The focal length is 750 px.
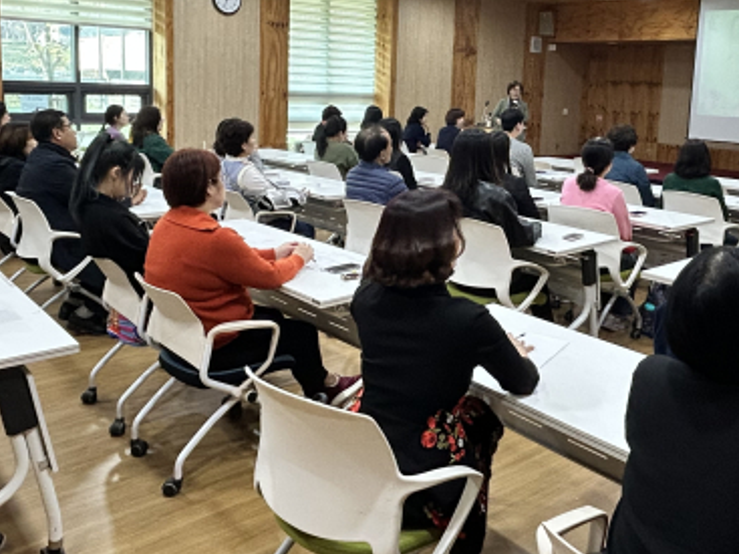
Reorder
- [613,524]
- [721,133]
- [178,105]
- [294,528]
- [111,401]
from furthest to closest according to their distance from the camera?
[721,133]
[178,105]
[111,401]
[294,528]
[613,524]

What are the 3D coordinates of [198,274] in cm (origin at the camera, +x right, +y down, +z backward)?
(-61, -2, -275)

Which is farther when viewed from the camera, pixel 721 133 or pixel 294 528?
pixel 721 133

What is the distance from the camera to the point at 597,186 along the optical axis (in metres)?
4.29

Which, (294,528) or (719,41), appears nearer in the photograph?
(294,528)

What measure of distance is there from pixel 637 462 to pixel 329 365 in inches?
110

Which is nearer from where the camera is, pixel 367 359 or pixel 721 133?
pixel 367 359

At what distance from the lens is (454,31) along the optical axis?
10647 millimetres

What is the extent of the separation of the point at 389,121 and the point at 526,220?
10.1 ft

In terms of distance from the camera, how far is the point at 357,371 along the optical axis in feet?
13.0

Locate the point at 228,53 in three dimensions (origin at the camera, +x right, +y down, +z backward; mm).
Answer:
(-1617, -2590, -8495)

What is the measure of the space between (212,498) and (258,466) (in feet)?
3.31

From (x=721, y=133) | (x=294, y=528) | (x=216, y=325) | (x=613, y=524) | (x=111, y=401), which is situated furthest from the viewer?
(x=721, y=133)

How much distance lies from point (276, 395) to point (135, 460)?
1.64 metres

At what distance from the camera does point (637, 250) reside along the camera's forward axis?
177 inches

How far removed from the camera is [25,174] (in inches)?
164

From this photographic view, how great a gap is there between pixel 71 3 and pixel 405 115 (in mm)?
4630

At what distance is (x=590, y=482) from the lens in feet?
9.81

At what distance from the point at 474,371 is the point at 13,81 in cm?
720

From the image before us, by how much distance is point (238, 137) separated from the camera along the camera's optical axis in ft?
15.6

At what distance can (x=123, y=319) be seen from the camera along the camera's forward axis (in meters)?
3.34

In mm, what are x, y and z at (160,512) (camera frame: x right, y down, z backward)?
(-718, 801, -2770)

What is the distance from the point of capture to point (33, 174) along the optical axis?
413cm
